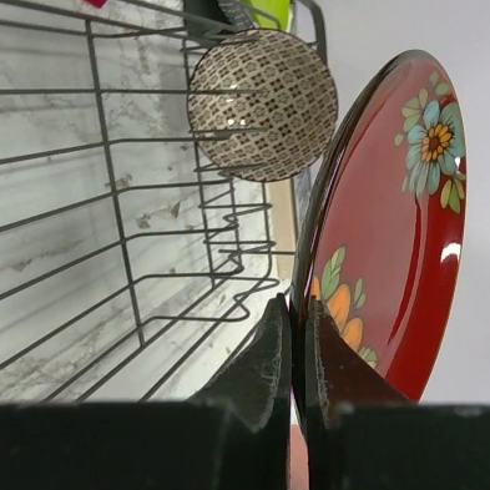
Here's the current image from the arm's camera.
> Before I pick it up, is the patterned bowl at pixel (263,89) wider than 49 millimeters?
Yes
> what depth is the patterned bowl at pixel (263,89) at
Roughly is fine.
373 millimeters
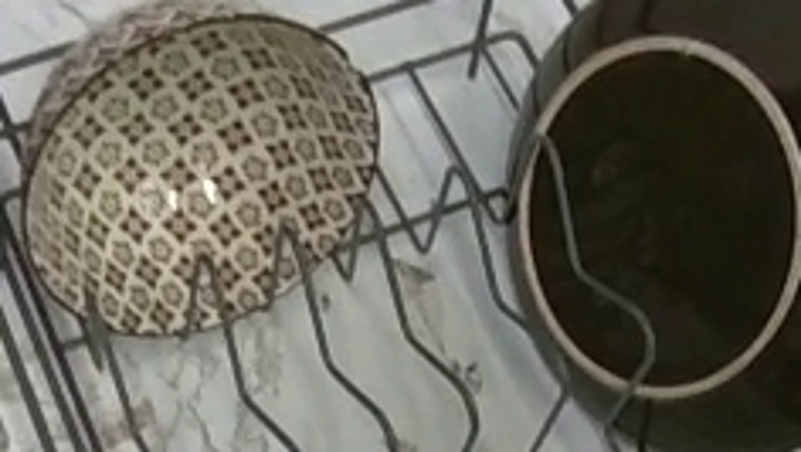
> what depth is the patterned bowl at pixel (208,154) at
Roughly is fine.
456 millimeters
